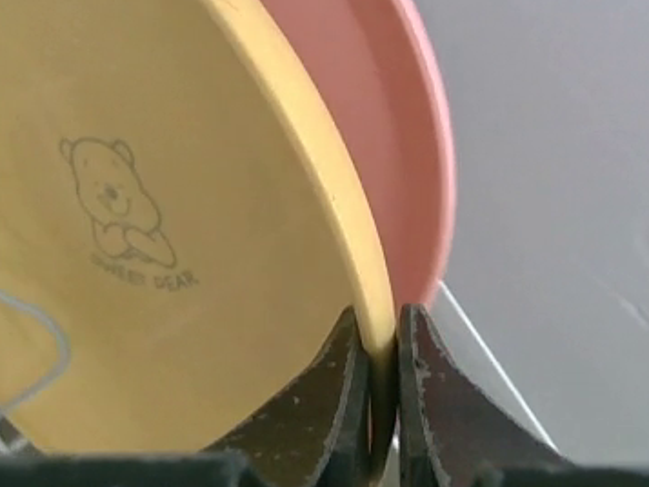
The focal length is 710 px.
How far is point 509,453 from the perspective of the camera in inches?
2.94

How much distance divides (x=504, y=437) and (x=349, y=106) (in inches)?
5.46

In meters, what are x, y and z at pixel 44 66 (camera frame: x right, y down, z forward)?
(-0.071, -0.046, 0.190)

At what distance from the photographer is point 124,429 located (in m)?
0.228

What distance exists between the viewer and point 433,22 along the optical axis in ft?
1.238

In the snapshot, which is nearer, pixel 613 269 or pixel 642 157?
pixel 642 157

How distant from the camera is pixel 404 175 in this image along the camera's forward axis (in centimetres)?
20.0

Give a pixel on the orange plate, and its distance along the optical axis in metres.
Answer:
(40, 146), 0.209 metres

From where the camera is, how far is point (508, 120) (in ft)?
1.223

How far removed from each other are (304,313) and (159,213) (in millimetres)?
51

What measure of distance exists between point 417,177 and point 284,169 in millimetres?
60

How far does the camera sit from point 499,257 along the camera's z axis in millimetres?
410

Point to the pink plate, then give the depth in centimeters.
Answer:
[349,53], 19.7 centimeters

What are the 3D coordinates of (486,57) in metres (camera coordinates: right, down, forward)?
(0.085, -0.098, 0.366)

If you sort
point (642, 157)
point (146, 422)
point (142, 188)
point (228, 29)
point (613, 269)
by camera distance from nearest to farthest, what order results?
point (228, 29)
point (142, 188)
point (146, 422)
point (642, 157)
point (613, 269)

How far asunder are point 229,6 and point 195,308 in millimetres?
101

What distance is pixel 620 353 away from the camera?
0.385m

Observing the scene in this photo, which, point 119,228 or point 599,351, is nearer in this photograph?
point 119,228

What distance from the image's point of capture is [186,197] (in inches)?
6.98
